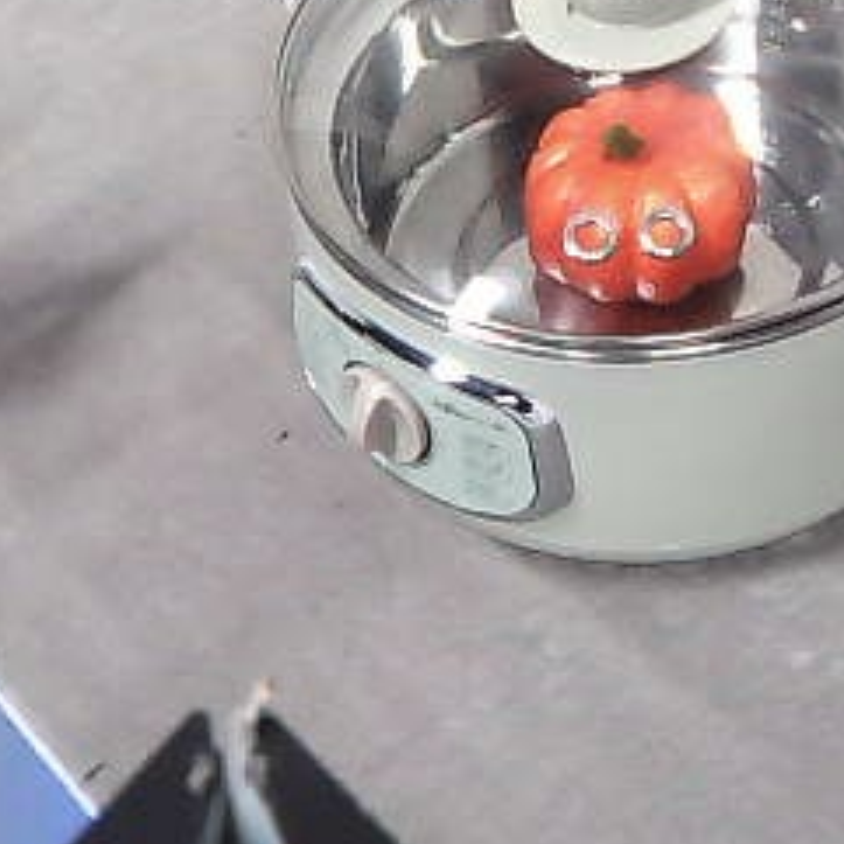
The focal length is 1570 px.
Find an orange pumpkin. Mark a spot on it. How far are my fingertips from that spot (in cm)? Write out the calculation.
Where the fingertips would meet: at (230, 751), depth ≈ 13.4 cm
Orange pumpkin: at (642, 180), depth ≈ 53.8 cm
Forward = object depth − fingertip depth = 53.8 − 13.4 = 40.4 cm
Right of the fingertips ≈ 14.0 cm
Down from the fingertips ≈ -11.7 cm
Total distance = √(forward² + right² + down²) = √(40.4² + 14.0² + (-11.7)²) = 44.3 cm
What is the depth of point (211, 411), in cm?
65.6
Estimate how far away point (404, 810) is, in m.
0.540
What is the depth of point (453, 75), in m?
0.624
